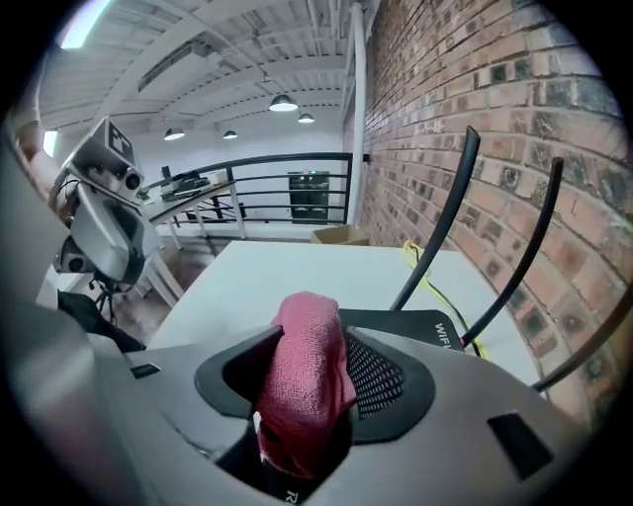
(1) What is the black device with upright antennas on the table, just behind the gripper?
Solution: A WiFi router
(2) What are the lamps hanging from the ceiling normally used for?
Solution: They are used to light up the room.
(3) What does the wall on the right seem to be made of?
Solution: It seems to be made of bricks.
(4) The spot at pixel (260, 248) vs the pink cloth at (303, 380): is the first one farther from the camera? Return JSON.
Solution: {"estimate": true}
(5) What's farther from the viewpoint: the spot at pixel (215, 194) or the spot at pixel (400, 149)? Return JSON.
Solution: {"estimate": "spot at pixel (215, 194)"}
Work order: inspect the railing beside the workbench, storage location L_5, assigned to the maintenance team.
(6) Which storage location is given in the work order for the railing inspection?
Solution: L_5
